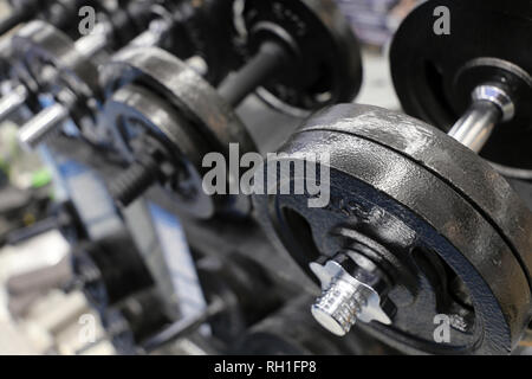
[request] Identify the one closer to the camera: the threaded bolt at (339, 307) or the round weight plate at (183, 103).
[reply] threaded bolt
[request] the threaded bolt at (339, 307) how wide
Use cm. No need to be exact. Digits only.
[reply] 3
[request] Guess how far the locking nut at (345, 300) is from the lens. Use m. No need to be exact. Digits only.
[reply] 0.61
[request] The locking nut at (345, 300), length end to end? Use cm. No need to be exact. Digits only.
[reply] 7
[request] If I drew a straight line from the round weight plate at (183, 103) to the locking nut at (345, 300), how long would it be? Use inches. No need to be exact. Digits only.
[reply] 9
